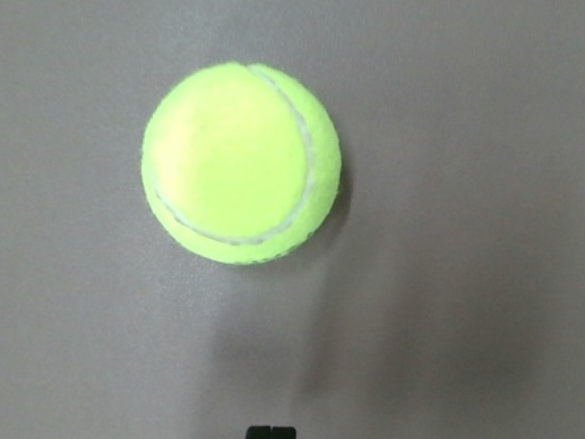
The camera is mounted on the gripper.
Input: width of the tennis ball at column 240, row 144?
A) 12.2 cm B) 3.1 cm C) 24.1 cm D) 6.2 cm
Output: D)
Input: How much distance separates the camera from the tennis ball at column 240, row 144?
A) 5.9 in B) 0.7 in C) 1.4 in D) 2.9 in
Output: A)
